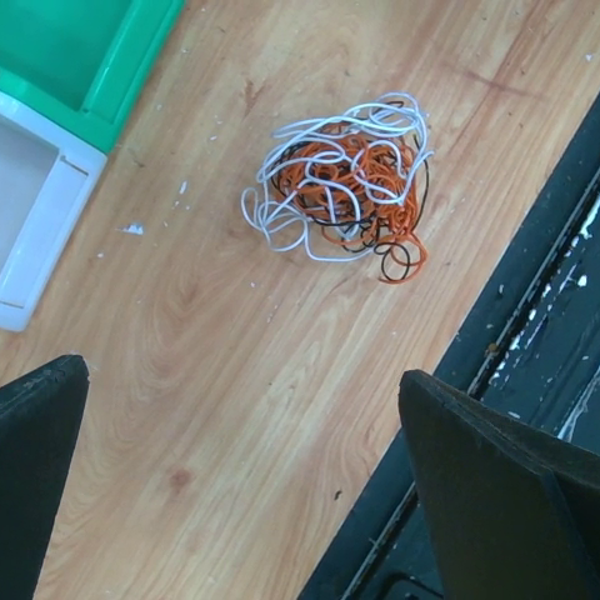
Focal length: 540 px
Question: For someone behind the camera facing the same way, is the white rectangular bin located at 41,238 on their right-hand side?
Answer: no

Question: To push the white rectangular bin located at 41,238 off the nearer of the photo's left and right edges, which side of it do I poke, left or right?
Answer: right

